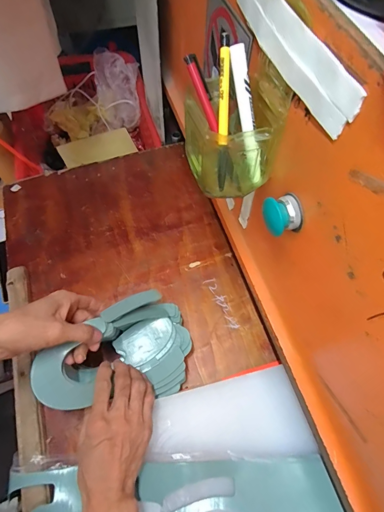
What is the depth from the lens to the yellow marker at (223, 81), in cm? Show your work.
Edge pixels: (225, 32), (222, 145)
True size across the view ≈ 10.7 cm
Size in pixels = sqrt((225 - 222)^2 + (145 - 32)^2) = 113 px
Focal length ≈ 320 px
Distance from the camera = focal length * true size / size in pixels = 320 * 10.7 / 113 = 30.3 cm
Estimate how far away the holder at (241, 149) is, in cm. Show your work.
Edge pixels: (261, 52), (260, 187)
True size across the view ≈ 13.1 cm
Size in pixels = sqrt((261 - 260)^2 + (187 - 52)^2) = 135 px
Distance from the camera = focal length * true size / size in pixels = 320 * 13.1 / 135 = 31.1 cm
